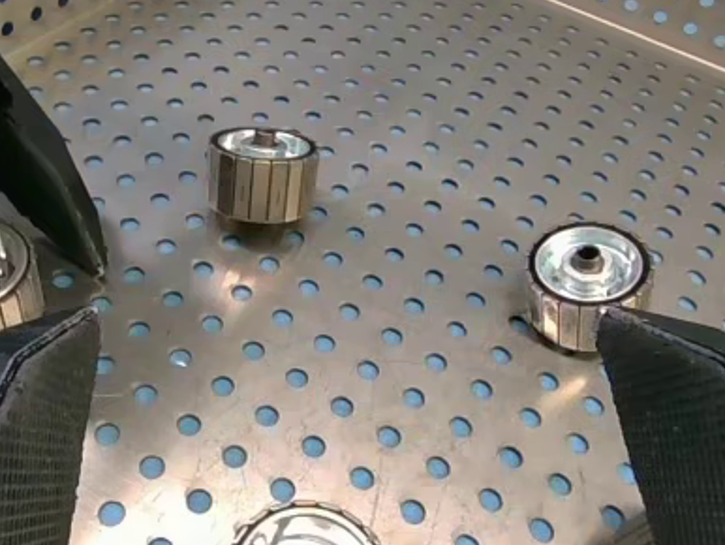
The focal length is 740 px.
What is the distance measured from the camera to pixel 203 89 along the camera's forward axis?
0.963ft

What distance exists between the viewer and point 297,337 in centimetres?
22.4

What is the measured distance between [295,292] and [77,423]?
0.147 meters

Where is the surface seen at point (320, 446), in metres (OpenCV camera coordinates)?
(-0.012, 0.048, 0.203)

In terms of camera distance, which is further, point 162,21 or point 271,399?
point 162,21

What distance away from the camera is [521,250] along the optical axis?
266mm

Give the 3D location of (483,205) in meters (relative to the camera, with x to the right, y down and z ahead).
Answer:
(0.044, -0.025, 0.280)

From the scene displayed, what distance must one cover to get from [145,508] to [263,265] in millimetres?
88

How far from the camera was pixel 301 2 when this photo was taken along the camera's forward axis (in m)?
0.348

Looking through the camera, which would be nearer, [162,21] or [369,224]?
[369,224]

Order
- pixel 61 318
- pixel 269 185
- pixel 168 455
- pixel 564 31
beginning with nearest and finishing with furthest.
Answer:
pixel 61 318
pixel 168 455
pixel 269 185
pixel 564 31

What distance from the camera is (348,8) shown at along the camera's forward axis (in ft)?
1.155

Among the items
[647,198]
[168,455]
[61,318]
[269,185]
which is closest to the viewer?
[61,318]

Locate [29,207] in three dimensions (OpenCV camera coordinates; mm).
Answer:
(-103, -20, 217)

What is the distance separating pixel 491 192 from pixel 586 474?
0.363ft

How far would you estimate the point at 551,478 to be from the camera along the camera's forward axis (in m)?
0.212

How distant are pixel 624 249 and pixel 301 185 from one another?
0.328 feet

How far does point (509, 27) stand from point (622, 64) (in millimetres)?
55

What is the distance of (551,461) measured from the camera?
0.215 m

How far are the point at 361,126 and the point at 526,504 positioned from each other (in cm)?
15.6

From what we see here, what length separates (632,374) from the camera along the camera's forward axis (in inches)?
3.86

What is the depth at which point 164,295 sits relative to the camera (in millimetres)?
223

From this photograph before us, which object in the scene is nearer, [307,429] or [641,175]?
[307,429]
